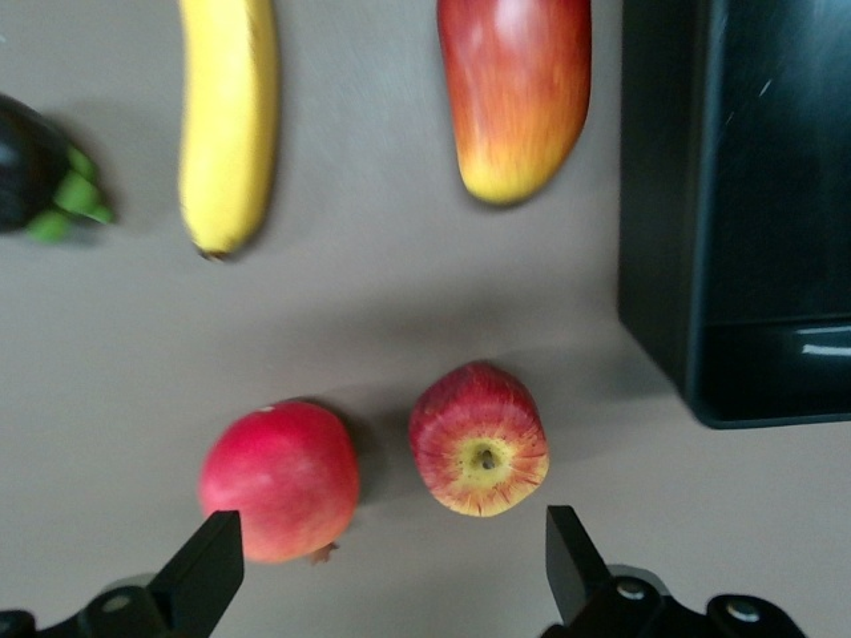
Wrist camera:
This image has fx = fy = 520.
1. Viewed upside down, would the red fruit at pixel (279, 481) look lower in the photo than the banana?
No
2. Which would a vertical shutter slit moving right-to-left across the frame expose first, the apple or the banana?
The apple
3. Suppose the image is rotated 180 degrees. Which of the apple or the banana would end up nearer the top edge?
The apple
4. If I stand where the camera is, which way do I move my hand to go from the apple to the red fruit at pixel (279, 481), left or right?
Left
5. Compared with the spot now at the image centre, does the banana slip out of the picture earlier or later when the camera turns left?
Later
